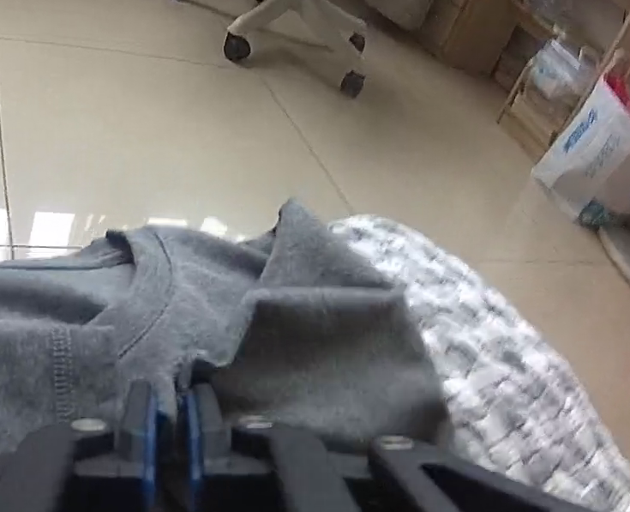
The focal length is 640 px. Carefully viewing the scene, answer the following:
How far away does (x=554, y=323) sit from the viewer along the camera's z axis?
1222mm

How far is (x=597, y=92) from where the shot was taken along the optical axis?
1.563 metres

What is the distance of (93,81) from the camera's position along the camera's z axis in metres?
1.120

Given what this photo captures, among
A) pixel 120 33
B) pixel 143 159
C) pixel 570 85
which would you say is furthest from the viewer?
pixel 570 85

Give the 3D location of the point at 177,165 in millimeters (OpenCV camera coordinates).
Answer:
(-225, -149, 1040)

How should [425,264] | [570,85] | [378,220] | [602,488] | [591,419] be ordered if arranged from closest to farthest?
[602,488] < [591,419] < [425,264] < [378,220] < [570,85]

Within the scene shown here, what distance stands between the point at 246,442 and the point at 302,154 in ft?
3.813

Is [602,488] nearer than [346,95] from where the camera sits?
Yes

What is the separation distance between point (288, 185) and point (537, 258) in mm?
620

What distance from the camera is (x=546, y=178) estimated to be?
169.6 cm

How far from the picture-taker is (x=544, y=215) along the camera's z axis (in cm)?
158.9

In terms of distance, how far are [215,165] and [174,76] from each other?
0.298m

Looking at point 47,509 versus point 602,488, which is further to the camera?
point 602,488

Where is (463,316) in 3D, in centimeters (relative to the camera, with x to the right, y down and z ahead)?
(7.9, 3.1, 33.0)

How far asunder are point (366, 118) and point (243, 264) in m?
1.277

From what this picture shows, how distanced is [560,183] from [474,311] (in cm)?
146.2

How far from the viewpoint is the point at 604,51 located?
184.9 centimetres

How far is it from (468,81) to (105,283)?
207.1 centimetres

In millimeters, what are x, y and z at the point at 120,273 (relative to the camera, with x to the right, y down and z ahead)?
(-82, 7, 262)

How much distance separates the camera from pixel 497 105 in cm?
206.2

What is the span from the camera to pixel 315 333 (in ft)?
0.615

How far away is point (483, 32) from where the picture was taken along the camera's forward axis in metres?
2.127
